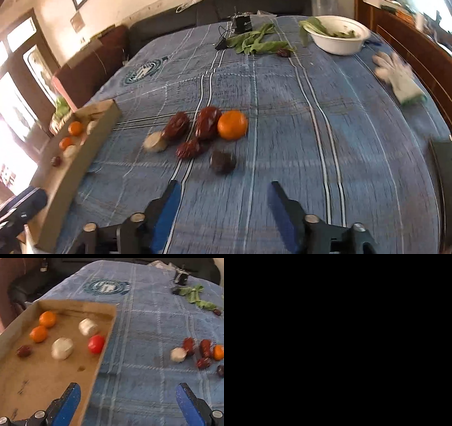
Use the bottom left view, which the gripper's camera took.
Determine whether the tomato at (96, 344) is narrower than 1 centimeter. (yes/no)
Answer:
No
